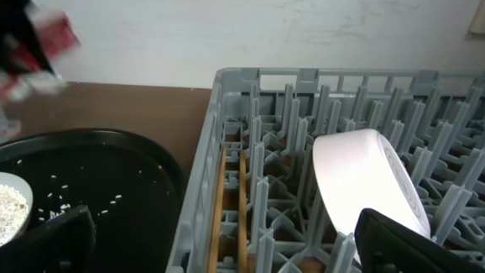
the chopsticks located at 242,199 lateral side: right
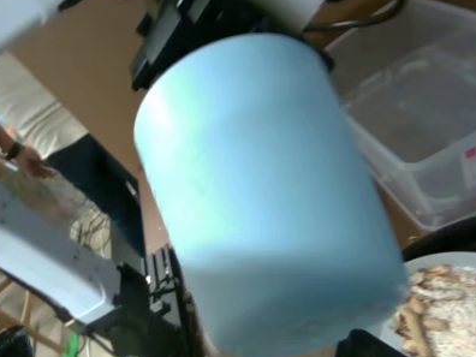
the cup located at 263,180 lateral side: right
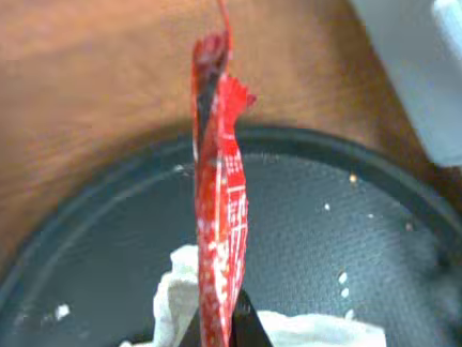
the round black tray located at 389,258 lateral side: right
